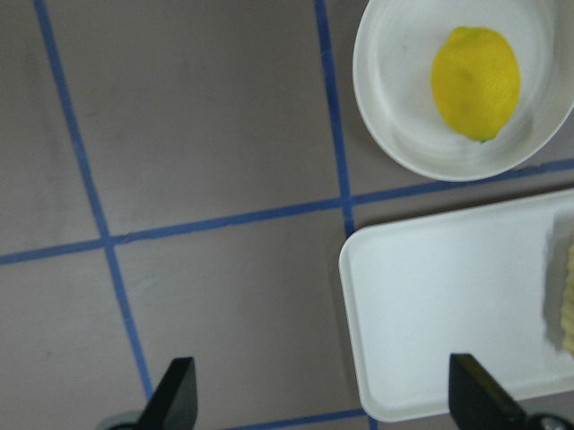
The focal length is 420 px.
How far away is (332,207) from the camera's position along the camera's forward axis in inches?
15.83

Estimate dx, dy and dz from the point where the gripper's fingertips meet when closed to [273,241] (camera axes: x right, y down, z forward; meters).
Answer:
(-0.026, -0.032, 0.250)

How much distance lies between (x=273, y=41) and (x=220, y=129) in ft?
0.30

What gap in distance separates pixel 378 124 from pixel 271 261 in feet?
0.54

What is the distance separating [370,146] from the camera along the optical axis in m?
0.39

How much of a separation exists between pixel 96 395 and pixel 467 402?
443 millimetres

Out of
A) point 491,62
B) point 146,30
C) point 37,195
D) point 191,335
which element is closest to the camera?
point 491,62

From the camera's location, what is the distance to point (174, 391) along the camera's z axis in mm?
122

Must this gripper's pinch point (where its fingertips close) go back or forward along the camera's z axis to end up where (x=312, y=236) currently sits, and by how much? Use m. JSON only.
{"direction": "forward", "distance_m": 0.250}

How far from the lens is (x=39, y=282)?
0.42 metres

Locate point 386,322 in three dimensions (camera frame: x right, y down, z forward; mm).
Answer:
(101, 112, 432)

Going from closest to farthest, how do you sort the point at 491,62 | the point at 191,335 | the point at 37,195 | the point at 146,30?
the point at 491,62 → the point at 146,30 → the point at 37,195 → the point at 191,335

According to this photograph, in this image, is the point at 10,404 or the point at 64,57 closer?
the point at 64,57

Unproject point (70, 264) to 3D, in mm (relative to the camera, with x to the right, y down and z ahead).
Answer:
(-218, 50, 416)

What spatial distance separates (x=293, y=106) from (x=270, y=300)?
7.64 inches

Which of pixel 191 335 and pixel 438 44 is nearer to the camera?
pixel 438 44

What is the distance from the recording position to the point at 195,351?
1.449ft

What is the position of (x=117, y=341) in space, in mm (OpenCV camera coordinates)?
(-181, 133, 438)

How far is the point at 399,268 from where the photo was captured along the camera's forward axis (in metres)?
0.42

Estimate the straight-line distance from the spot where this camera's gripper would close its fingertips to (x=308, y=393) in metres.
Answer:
0.33

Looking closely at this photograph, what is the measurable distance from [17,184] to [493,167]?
1.449 ft

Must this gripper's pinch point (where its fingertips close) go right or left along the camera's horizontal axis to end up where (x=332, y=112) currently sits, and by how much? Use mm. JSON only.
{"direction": "right", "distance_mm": 28}

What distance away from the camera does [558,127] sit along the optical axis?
0.36 metres

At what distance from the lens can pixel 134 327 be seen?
43.4 centimetres

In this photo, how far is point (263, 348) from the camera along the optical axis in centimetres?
44.1

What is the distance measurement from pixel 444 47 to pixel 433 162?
0.10m

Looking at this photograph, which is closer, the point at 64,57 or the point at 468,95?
the point at 468,95
